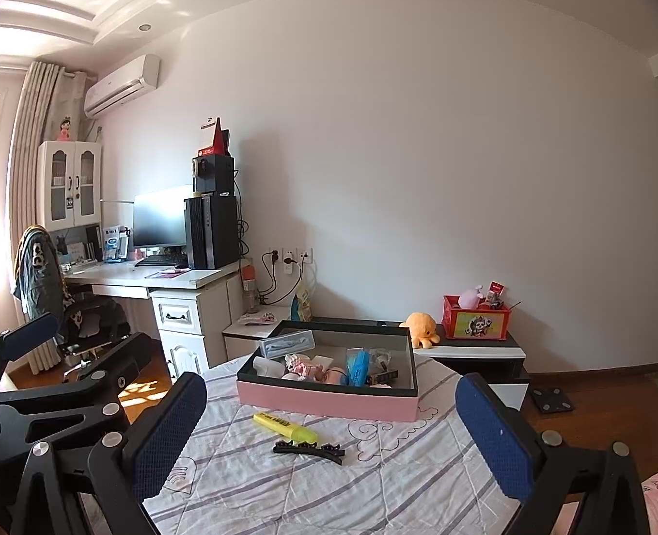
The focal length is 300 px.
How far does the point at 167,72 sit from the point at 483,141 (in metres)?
2.17

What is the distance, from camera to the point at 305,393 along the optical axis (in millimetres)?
411

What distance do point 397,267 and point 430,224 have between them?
28.9cm

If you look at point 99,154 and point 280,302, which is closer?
point 280,302

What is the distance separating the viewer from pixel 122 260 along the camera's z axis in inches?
73.17

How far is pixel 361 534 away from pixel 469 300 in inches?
51.91

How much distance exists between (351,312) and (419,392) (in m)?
1.19

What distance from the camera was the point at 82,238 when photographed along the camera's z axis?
1.87 meters

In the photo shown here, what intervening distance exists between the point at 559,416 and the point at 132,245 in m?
3.02

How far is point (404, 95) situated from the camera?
1.40m

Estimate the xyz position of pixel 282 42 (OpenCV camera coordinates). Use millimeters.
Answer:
(-283, -1408, 1454)

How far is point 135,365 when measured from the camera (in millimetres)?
117

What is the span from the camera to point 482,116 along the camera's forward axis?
132.7cm

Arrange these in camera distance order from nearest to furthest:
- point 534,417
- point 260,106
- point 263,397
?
1. point 263,397
2. point 534,417
3. point 260,106

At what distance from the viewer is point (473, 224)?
143.9cm

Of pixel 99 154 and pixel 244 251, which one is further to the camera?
pixel 99 154

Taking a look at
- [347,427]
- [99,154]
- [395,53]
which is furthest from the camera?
[99,154]

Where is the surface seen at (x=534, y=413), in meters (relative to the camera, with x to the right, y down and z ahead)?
(1.139, 0.772, 1.208)

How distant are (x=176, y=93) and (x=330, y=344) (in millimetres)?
2037

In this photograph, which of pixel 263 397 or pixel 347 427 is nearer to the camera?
pixel 347 427

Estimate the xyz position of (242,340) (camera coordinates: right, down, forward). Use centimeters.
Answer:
(-41.6, 34.6, 137.0)

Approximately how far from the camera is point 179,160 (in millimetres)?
1713

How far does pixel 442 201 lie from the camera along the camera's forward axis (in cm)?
145.5
